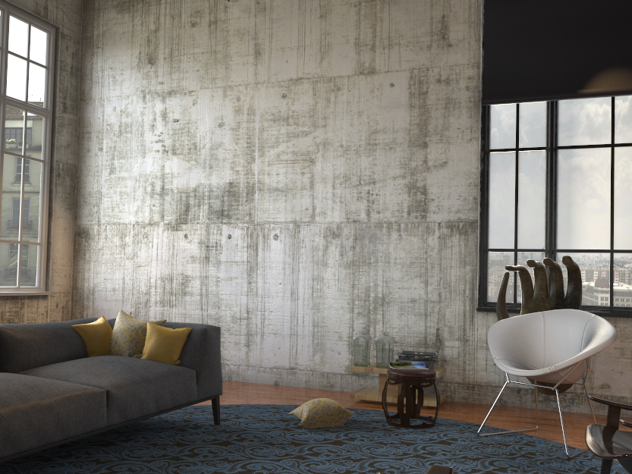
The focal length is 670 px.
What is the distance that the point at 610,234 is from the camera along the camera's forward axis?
21.8 feet

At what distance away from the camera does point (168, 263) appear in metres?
8.24

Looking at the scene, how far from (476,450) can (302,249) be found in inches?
132

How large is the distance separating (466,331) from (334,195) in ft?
6.74

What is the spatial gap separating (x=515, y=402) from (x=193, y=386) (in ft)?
11.1

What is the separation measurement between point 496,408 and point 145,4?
6419 mm

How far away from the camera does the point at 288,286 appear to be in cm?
767

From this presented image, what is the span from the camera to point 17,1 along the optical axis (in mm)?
7876

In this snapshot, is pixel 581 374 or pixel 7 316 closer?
pixel 581 374

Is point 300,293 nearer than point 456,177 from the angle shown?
No

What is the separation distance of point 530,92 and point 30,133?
19.0 feet

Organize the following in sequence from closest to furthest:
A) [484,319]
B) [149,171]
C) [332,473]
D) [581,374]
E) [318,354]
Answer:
[332,473] → [581,374] → [484,319] → [318,354] → [149,171]

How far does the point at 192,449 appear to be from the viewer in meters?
4.69

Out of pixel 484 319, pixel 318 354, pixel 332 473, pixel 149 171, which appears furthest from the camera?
pixel 149 171

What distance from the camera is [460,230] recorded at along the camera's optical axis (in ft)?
23.1

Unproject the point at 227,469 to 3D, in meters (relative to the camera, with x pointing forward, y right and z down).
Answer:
(4.24, -0.56, 1.48)

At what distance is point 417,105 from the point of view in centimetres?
729

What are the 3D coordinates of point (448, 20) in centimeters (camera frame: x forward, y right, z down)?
(723, 140, -229)

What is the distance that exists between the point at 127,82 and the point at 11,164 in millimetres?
1802

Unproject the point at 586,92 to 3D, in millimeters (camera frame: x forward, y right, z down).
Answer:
(6583, 2605, -1393)

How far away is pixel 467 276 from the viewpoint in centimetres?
698

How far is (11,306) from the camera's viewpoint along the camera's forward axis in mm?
7768

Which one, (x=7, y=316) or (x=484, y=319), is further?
(x=7, y=316)
